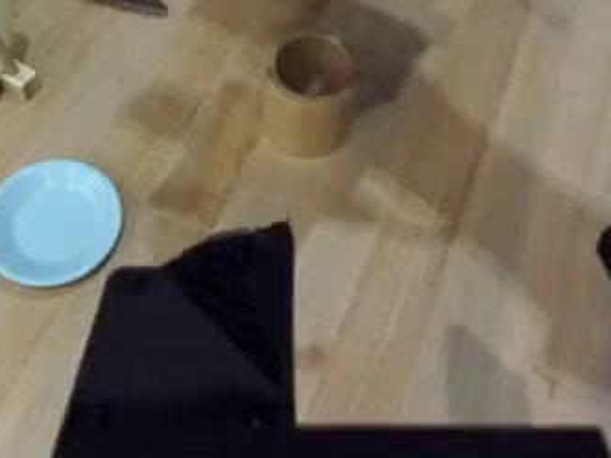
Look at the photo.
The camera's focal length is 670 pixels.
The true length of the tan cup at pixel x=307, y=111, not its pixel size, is 7.3 centimeters.
